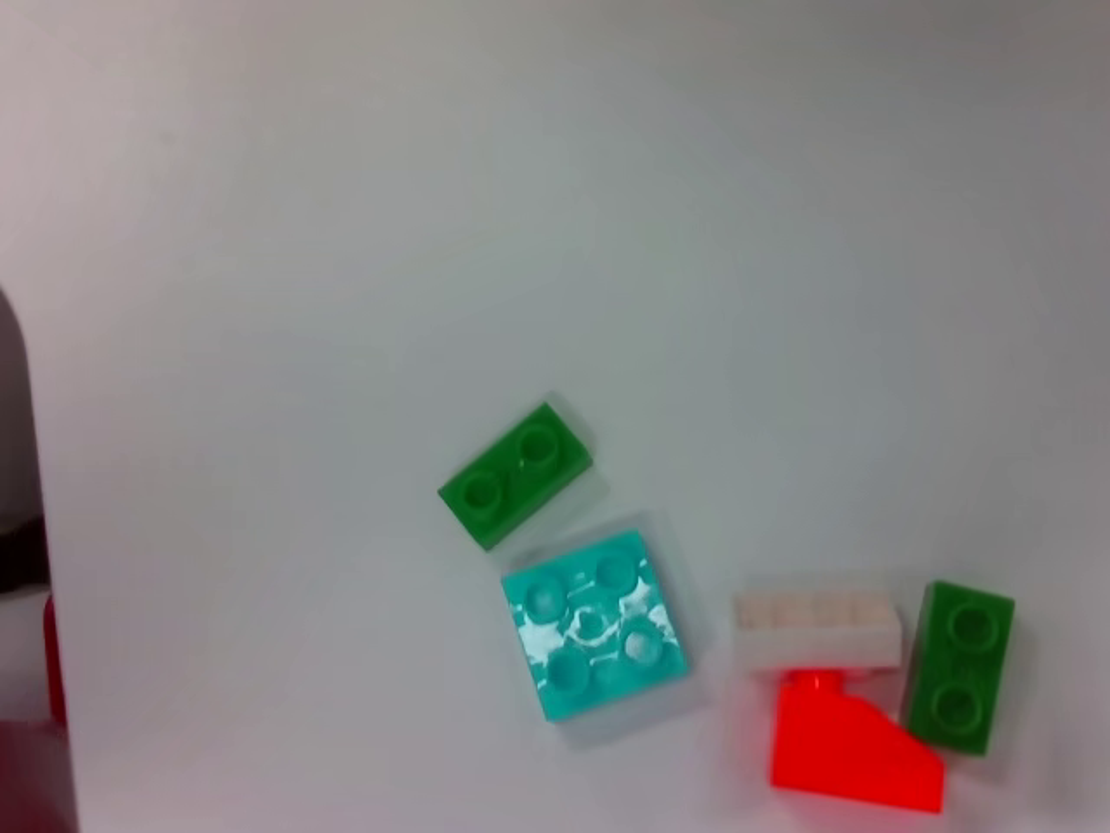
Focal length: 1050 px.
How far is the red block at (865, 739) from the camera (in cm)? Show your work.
True size ≈ 3.0 cm
Edges: (774, 724), (933, 751)
Apparent size = √((933 - 774)² + (751 - 724)²) = 161 px
Depth = focal length × true size / apparent size = 1050 × 3.0 / 161 = 19.6 cm
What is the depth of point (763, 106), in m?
0.251
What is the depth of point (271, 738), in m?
0.228
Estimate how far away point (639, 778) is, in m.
0.217
